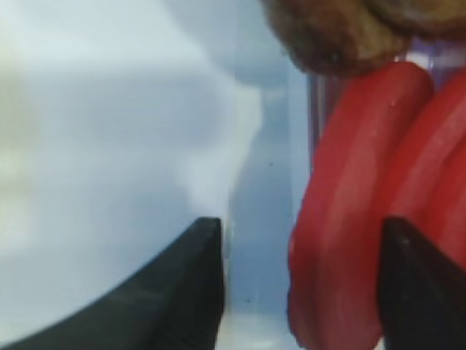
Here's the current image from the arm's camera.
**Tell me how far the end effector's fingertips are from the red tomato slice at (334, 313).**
Around 1.5 centimeters to the red tomato slice at (334, 313).

